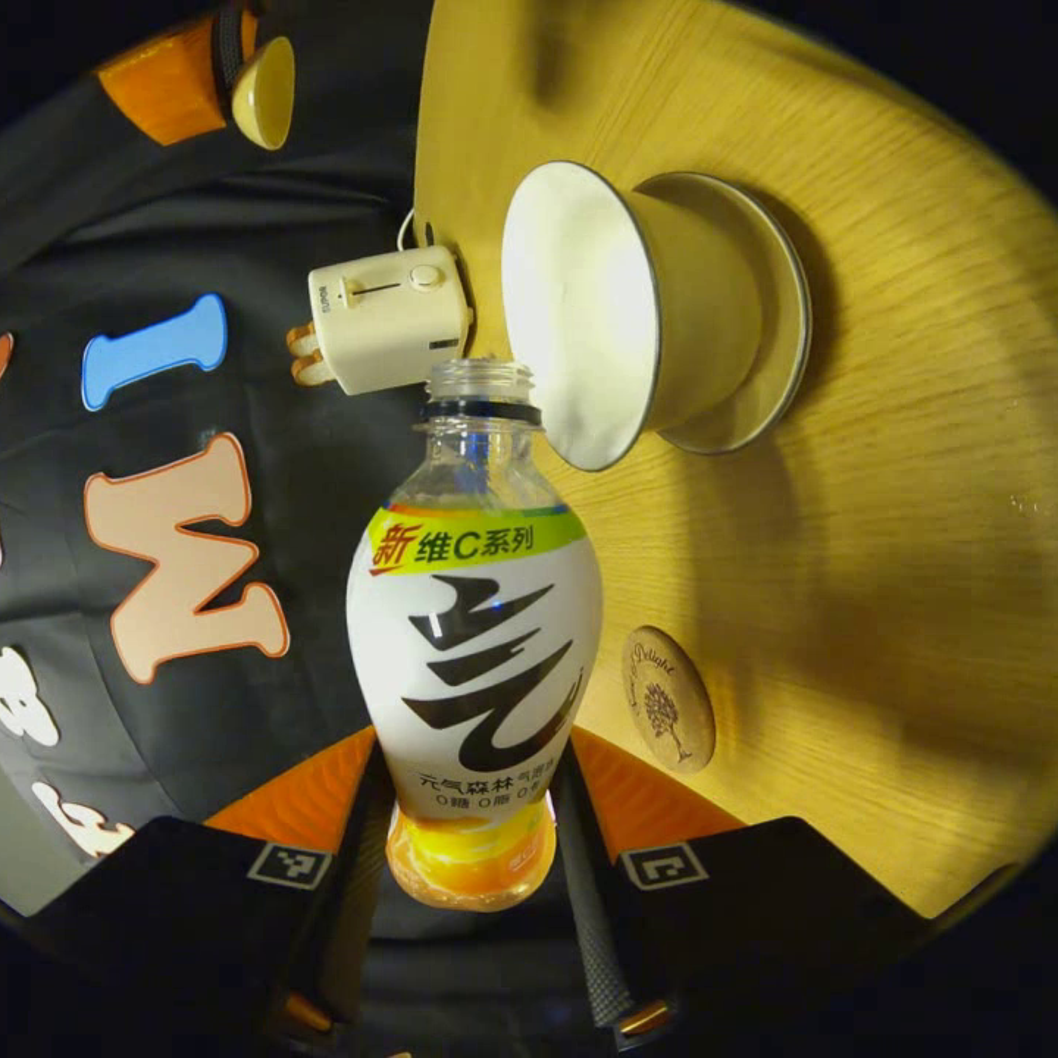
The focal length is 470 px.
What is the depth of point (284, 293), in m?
0.61
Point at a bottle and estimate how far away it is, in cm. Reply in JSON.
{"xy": [473, 582], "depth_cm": 8.4}
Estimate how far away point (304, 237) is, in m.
0.60
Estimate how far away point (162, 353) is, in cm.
59.0
